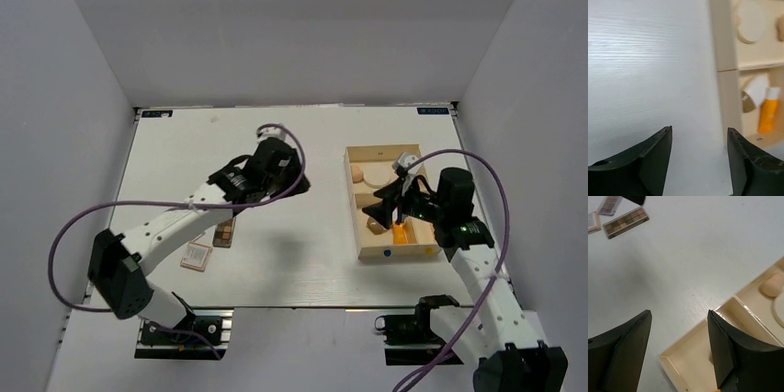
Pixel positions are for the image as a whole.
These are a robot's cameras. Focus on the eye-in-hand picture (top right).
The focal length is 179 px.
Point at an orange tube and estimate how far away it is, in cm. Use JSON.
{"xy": [767, 116], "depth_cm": 42.5}
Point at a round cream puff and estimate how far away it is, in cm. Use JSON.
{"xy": [750, 20], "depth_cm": 38.1}
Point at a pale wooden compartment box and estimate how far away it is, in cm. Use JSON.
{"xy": [728, 109], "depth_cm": 36.3}
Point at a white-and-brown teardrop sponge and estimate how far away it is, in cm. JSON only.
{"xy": [754, 91], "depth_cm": 39.1}
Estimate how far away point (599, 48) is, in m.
0.27
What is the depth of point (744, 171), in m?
0.08
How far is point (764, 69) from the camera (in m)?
0.43
